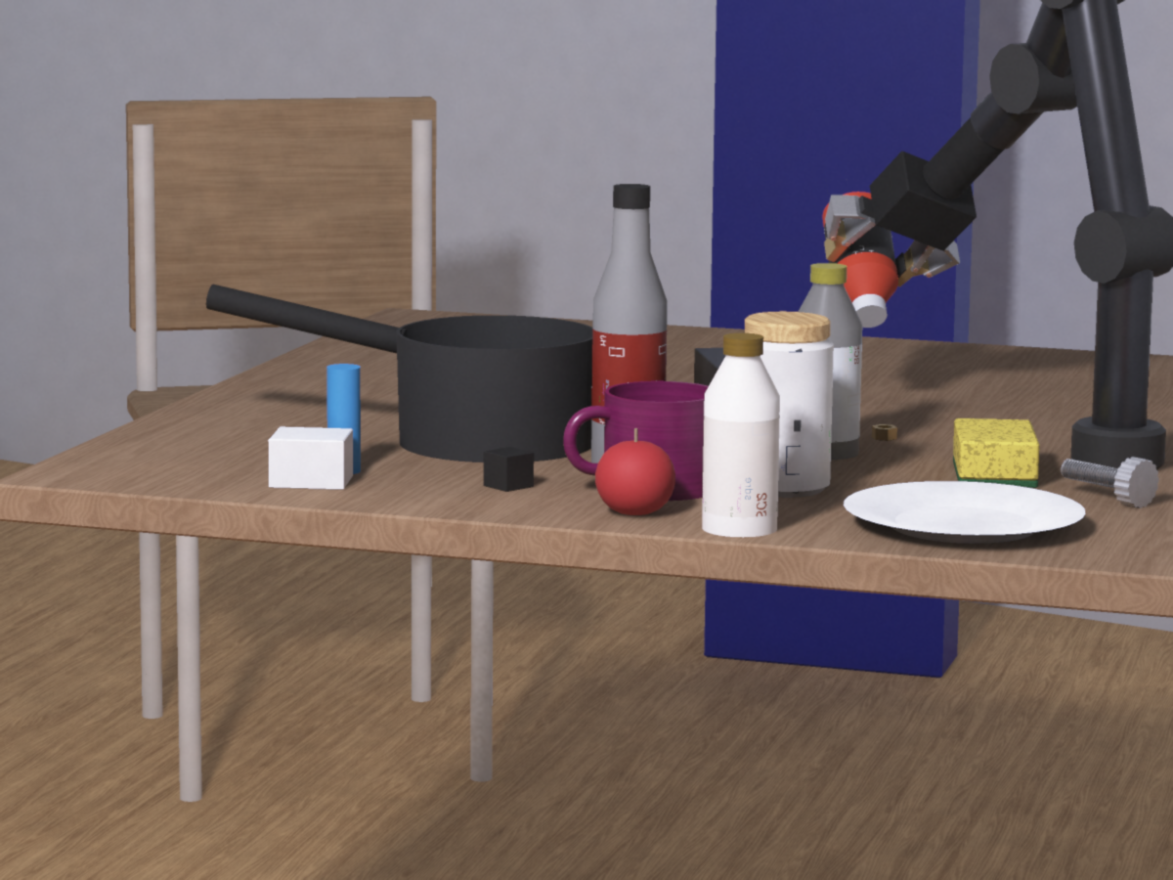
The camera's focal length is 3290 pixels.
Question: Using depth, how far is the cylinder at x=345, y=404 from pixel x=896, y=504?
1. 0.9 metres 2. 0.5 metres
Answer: 2. 0.5 metres

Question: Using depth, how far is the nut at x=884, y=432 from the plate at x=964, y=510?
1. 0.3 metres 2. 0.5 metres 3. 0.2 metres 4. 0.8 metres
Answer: 1. 0.3 metres

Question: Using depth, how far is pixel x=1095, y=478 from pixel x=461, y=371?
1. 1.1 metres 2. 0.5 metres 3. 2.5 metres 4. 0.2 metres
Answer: 2. 0.5 metres

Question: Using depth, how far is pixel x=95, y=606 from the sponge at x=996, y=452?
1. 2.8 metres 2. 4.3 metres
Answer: 1. 2.8 metres

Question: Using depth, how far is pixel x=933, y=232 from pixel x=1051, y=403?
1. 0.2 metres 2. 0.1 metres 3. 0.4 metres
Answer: 1. 0.2 metres

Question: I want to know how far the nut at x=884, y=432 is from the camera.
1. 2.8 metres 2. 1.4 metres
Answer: 1. 2.8 metres

